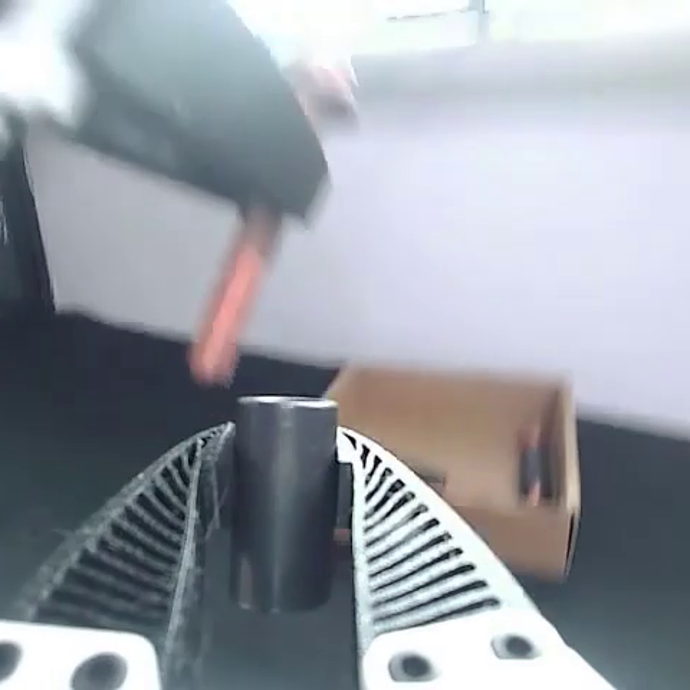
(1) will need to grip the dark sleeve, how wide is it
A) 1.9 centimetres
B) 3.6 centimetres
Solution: A)
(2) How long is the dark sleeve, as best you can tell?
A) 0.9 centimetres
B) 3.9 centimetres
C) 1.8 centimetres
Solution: B)
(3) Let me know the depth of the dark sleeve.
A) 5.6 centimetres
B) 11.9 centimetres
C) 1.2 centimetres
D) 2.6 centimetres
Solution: B)
